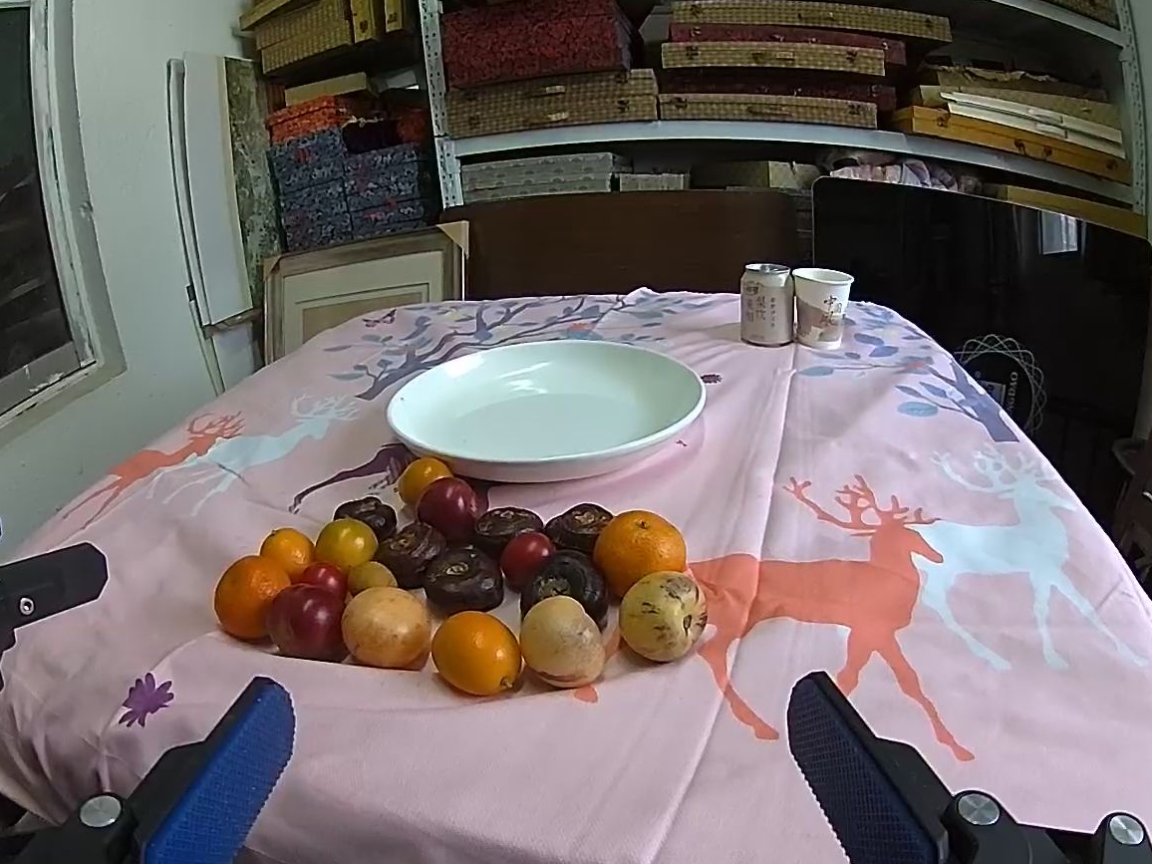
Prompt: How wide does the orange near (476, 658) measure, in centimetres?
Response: 3.9 centimetres

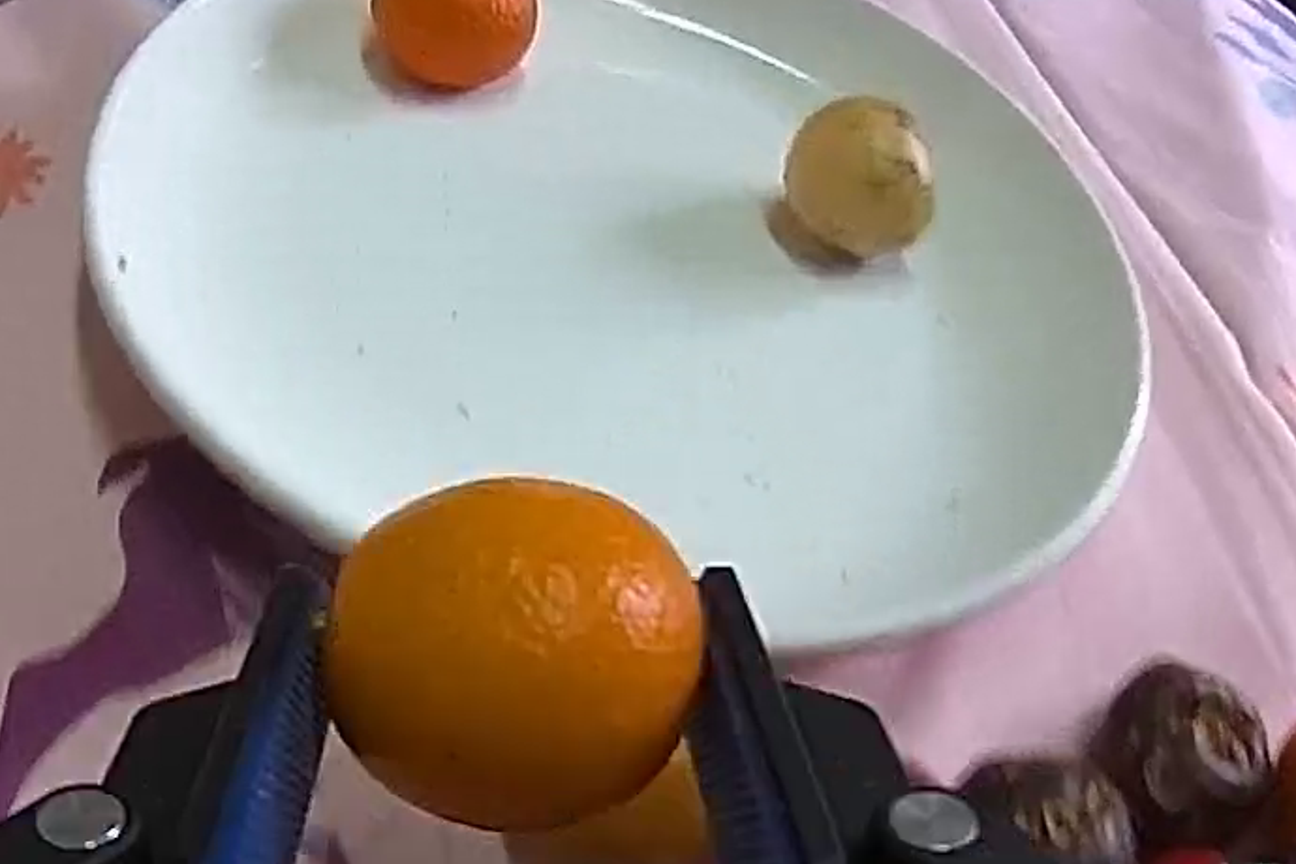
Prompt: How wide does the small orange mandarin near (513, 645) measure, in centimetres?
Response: 3.5 centimetres

